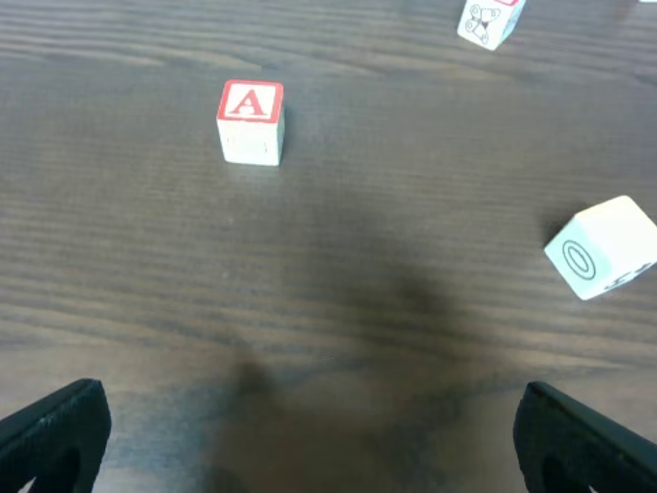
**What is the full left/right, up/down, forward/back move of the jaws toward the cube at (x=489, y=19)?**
11.5 centimetres to the right, 7.9 centimetres up, 24.5 centimetres forward

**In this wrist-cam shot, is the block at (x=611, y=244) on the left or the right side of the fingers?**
Right

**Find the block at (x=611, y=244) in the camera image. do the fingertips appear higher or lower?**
Lower

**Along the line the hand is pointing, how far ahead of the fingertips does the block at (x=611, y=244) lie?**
Roughly 9.4 centimetres

